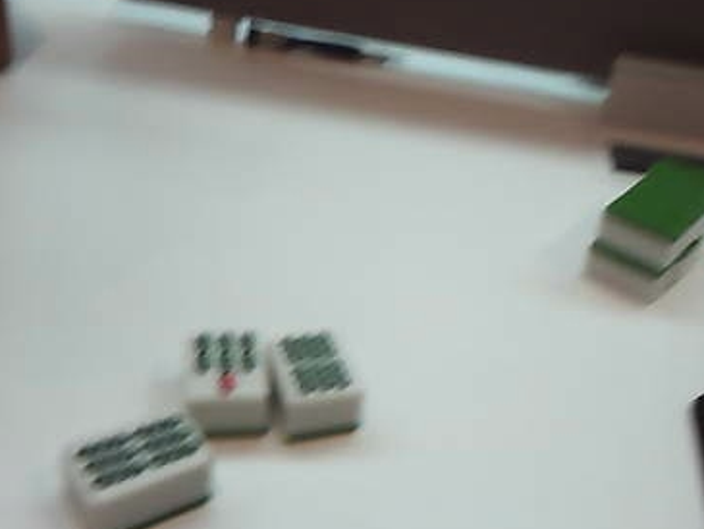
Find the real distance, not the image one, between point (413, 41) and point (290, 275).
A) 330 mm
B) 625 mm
A)

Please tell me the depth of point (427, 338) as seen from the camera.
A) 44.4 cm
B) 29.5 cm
A)

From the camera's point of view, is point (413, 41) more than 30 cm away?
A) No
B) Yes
B)

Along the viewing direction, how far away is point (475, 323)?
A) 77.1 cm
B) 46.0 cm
B)

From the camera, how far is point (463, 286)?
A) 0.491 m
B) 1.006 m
A)

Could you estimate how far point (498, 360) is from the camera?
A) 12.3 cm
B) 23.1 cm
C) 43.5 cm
C)

